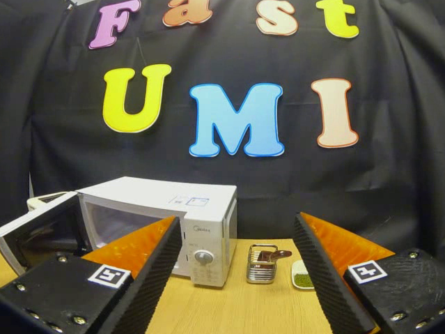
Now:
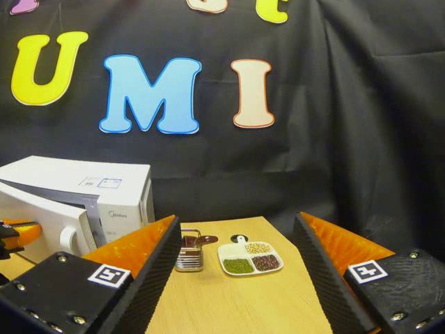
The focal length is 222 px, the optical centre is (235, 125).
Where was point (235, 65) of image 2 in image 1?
[315, 85]
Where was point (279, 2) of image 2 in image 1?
[347, 15]
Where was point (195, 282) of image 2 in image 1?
[262, 294]
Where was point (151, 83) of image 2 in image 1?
[236, 109]
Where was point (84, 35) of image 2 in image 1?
[167, 68]
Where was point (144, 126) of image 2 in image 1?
[231, 150]
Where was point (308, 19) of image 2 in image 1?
[379, 30]
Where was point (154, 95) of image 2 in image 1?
[240, 120]
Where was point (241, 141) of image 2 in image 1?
[325, 161]
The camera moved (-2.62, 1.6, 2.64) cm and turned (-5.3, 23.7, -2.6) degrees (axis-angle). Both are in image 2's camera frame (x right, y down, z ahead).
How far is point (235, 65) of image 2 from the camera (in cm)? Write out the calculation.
In image 1: (315, 85)
Lens distortion: too large to triangulate
Estimated depth ≈ 81.9 cm
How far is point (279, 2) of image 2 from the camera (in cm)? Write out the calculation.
In image 1: (347, 15)
Lens distortion: too large to triangulate
Estimated depth ≈ 91.5 cm
